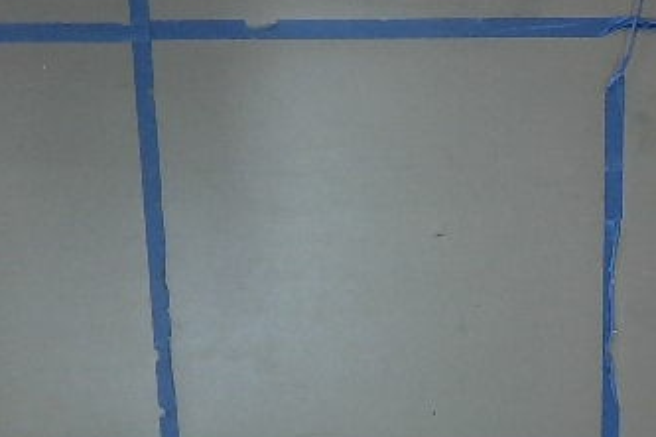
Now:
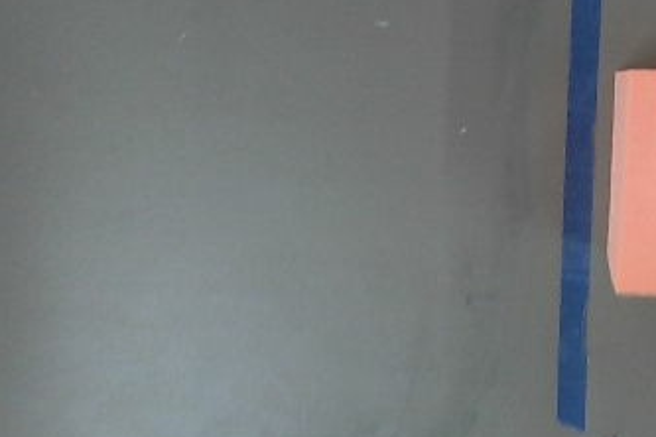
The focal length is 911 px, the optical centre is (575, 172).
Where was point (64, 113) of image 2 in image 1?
out of view
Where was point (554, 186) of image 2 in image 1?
out of view
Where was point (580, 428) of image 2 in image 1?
out of view
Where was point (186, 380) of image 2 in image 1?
out of view
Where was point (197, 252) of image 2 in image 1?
out of view
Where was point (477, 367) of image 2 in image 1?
out of view
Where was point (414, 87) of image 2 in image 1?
out of view
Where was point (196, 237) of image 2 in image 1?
out of view
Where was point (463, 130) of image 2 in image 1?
out of view
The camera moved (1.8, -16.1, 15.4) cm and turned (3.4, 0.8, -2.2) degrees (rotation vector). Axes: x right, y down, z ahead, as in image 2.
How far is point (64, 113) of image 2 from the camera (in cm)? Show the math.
Match in image 1: out of view, so can't triangulate
Depth ≈ 30.7 cm
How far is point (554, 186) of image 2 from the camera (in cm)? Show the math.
Match in image 1: out of view, so can't triangulate
Depth ≈ 31.1 cm
